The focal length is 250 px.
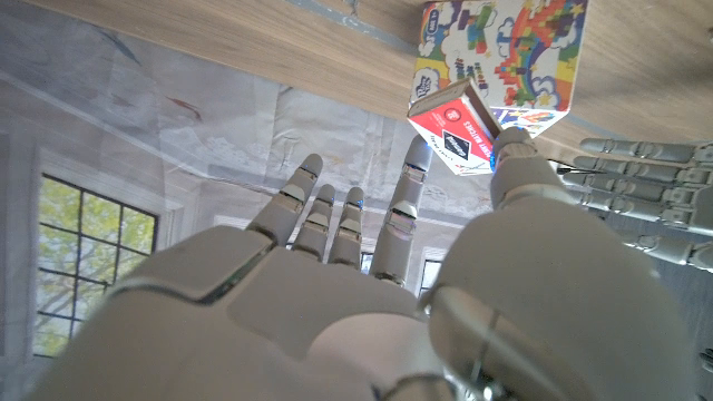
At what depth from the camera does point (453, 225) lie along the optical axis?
0.669 m

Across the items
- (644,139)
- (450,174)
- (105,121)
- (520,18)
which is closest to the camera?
(520,18)

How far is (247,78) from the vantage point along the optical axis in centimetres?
47.8

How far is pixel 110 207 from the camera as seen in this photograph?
42.7 centimetres

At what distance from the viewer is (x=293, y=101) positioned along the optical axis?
1.677 ft

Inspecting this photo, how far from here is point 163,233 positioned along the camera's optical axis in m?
0.456

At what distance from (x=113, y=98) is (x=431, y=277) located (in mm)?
729

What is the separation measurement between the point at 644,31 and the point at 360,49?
277 mm

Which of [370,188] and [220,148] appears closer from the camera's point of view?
[220,148]

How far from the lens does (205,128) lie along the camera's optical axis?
1.494 ft

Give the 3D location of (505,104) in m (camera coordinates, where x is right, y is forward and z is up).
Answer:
(0.123, 0.210, 0.082)

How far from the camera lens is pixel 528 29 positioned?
0.205m

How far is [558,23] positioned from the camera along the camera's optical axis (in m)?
0.199

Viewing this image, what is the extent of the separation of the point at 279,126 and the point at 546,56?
0.441m

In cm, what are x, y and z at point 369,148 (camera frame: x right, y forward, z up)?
(1.9, 57.2, 12.9)

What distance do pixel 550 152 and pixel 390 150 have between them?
421 millimetres

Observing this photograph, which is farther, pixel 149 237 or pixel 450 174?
pixel 450 174

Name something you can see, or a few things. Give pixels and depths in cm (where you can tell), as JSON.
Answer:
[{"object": "colourful box", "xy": [502, 50], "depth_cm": 21.0}, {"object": "matchbox", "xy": [453, 127]}]
